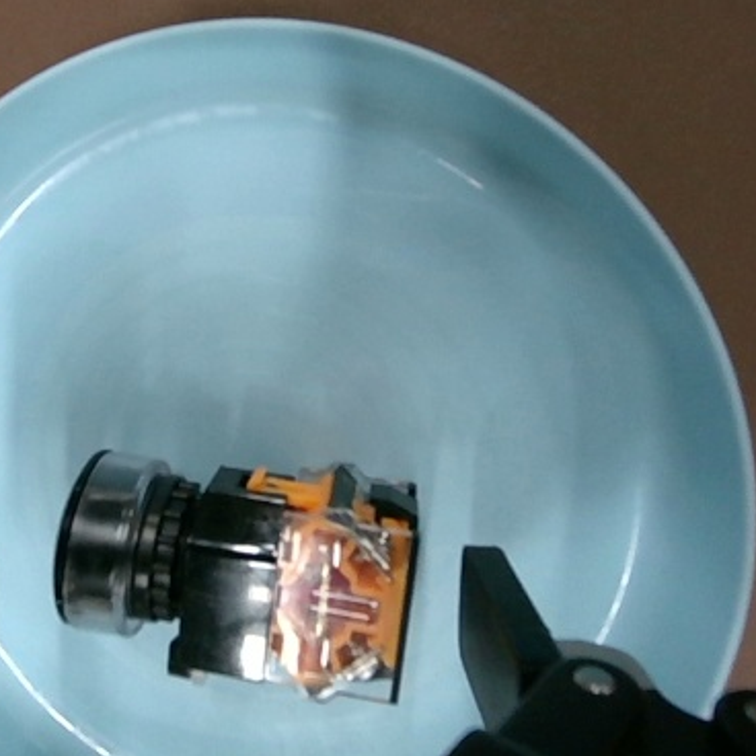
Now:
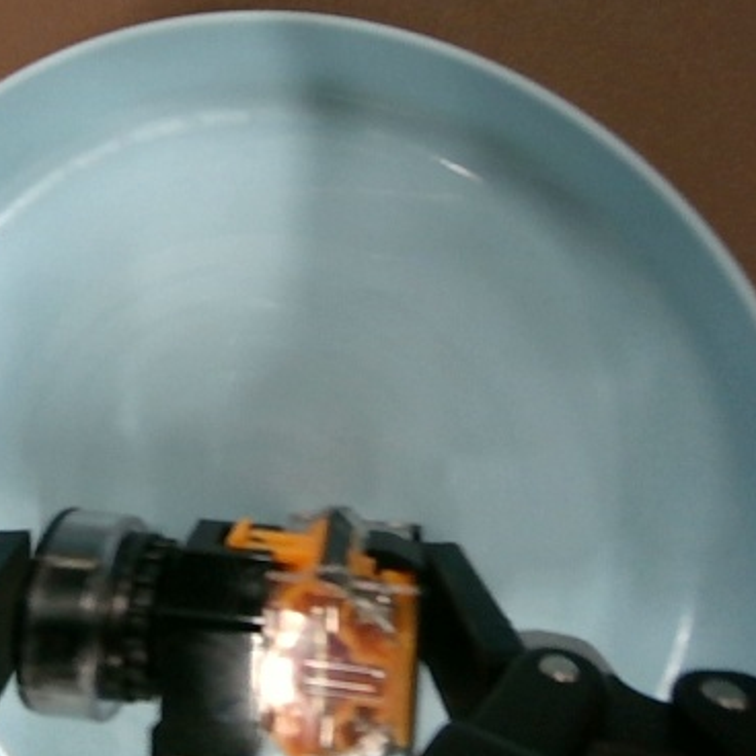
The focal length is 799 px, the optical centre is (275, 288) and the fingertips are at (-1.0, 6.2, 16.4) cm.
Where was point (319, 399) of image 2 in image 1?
[322, 364]
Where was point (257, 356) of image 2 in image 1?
[267, 324]
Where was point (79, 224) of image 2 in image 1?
[104, 203]
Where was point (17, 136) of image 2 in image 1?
[49, 123]
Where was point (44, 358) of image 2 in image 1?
[72, 319]
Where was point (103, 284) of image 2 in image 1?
[127, 256]
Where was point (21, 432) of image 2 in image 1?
[50, 384]
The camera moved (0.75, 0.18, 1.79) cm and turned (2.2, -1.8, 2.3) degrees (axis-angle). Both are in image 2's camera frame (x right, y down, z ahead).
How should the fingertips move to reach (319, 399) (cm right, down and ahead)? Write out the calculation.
Same point in image 1: (322, 364)
Lens distortion: small
Without the rotation = (322, 364) rotated by (-2.2, 1.8, -2.3) degrees = (351, 393)
Shift in x = 351 − 319 = 32 px
Pixels from centre = 351 − 275 = 76 px
Depth = (focal length × move right − pixels from centre × move ahead) / shift = (799 × 0.75 − 76 × 1.79) / 32 = (599.25 − 136.04) / 32 = 463.21 / 32 = 14.5 cm
Right of the camera = (x − centre x) × depth / focal length = (319 − 275) × 14.5 / 799 = 0.8 cm
Down from the camera = (y − centre y) × depth / focal length = (399 − 288) × 14.5 / 799 = 2.0 cm
Offset = (right, down, depth) − fingertips = (0.8, 2.0, 14.5) − (-1.0, 6.2, 16.4) = (1.8, -4.2, -1.9) cm
Would the fingertips close on that exact spot? no
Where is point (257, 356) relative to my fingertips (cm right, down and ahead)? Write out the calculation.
Same point in image 1: (267, 324)
Lens distortion: small
Without the rotation = (267, 324) rotated by (-2.2, 1.8, -2.3) degrees = (294, 355)
Shift in x = 294 − 257 = 37 px
Pixels from centre = 294 − 275 = 19 px
Depth = (focal length × move right − pixels from centre × move ahead) / shift = (799 × 0.75 − 19 × 1.79) / 37 = (599.25 − 34.01) / 37 = 565.24 / 37 = 15.3 cm
Right of the camera = (x − centre x) × depth / focal length = (257 − 275) × 15.3 / 799 = -0.3 cm
Down from the camera = (y − centre y) × depth / focal length = (356 − 288) × 15.3 / 799 = 1.3 cm
Offset = (right, down, depth) − fingertips = (-0.3, 1.3, 15.3) − (-1.0, 6.2, 16.4) = (0.7, -4.9, -1.1) cm
Would the fingertips close on that exact spot? no
